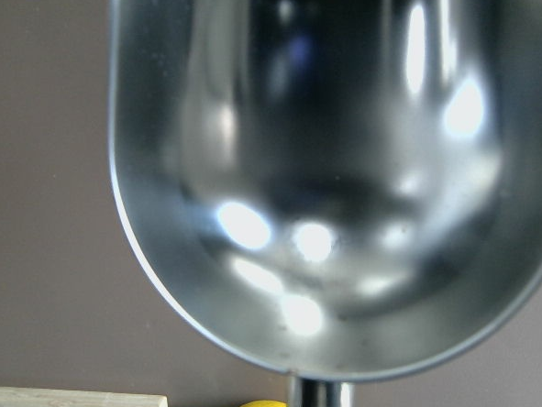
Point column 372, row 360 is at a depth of 8.4 centimeters.
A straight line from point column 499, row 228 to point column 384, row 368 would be 4.5 centimeters long.
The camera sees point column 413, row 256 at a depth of 10.5 centimeters.
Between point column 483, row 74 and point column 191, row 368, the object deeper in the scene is point column 191, row 368.
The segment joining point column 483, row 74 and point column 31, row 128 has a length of 30.7 centimeters.
